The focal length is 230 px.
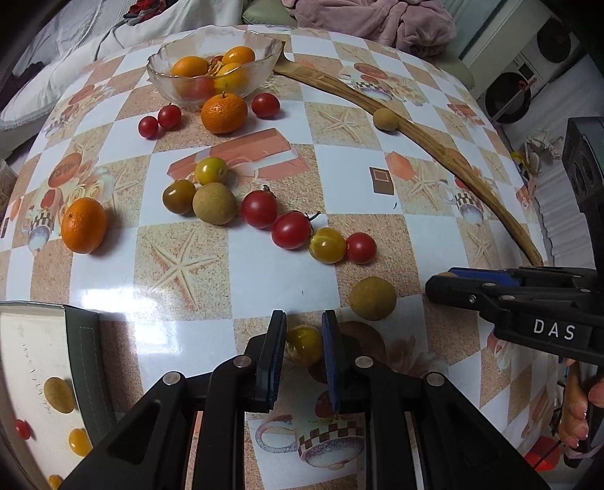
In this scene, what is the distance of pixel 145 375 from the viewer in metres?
0.10

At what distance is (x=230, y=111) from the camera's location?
0.14m

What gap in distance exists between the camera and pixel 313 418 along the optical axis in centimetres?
11.9

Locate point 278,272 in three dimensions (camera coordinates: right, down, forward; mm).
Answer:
(-16, 9, 141)

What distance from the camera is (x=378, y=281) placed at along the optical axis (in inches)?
5.13

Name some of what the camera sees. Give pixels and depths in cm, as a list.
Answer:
- yellow tomato (304, 338): 11.7 cm

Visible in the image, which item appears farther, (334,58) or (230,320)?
(334,58)

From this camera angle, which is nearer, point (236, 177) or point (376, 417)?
point (376, 417)

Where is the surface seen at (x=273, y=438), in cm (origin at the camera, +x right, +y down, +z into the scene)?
(-1.9, 11.1, 11.1)

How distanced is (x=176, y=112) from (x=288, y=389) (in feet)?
0.73

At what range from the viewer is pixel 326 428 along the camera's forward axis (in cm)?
11.8

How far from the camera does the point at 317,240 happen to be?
134mm

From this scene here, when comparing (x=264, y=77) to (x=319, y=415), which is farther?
(x=264, y=77)

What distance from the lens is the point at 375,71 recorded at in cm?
24.4

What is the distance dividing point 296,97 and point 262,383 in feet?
0.77

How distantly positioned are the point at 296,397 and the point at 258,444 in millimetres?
43

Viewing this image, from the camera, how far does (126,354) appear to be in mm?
106

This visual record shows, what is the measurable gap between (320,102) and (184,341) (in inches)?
9.25
